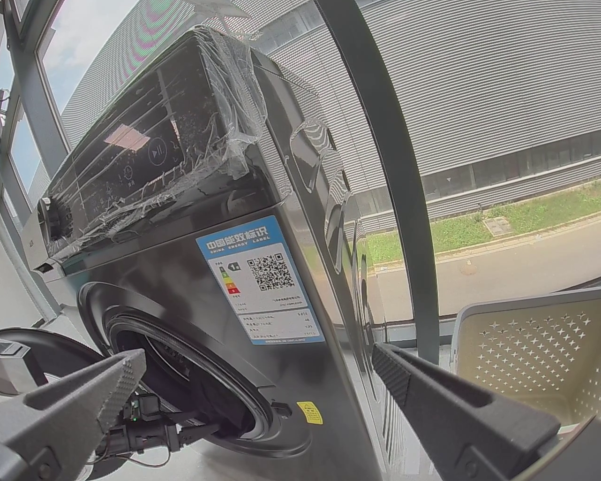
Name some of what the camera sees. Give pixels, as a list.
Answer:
- basket (551,346)

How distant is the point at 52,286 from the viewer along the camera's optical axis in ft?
1.09

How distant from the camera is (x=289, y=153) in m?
0.17

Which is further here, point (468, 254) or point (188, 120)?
point (468, 254)

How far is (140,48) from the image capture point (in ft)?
2.03

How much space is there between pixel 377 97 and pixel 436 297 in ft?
1.62

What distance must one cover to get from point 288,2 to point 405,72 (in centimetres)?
36.1

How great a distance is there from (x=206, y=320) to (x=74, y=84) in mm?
1442

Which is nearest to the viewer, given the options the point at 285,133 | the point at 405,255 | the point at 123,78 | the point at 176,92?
the point at 176,92

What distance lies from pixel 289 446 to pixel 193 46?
516 millimetres

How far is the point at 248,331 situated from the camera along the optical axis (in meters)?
0.21

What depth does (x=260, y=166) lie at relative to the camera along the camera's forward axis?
13.9cm

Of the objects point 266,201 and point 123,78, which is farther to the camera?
point 123,78

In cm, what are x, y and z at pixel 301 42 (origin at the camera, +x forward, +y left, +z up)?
(53.5, -2.1, 52.2)

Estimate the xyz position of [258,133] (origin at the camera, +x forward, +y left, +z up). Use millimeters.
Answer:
(135, 24, 64)

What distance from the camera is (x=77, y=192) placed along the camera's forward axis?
0.593 ft

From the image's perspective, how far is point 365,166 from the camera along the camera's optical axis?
0.61 m

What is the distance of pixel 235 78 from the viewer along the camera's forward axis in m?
0.12
